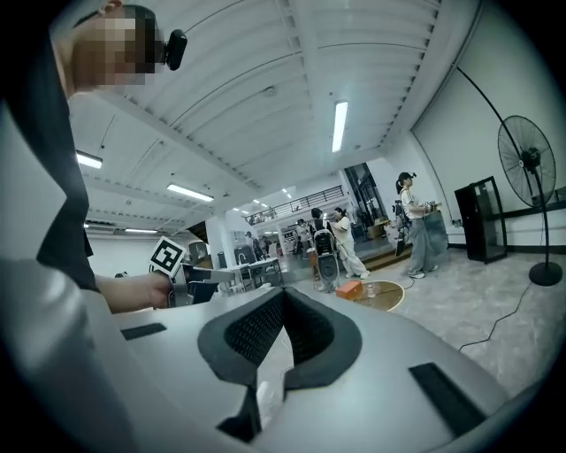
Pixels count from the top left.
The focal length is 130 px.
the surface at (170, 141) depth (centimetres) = 133.8
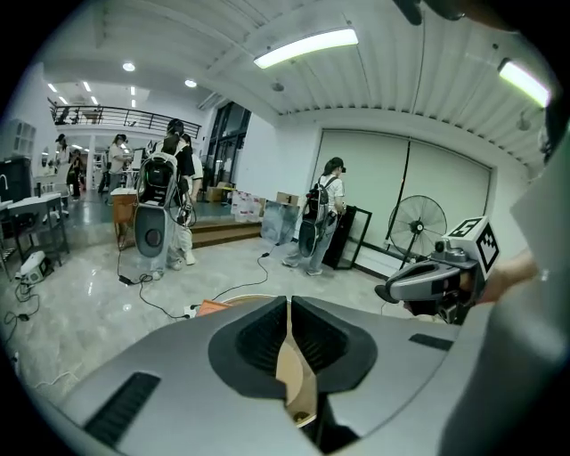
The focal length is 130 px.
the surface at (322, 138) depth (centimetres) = 255.6
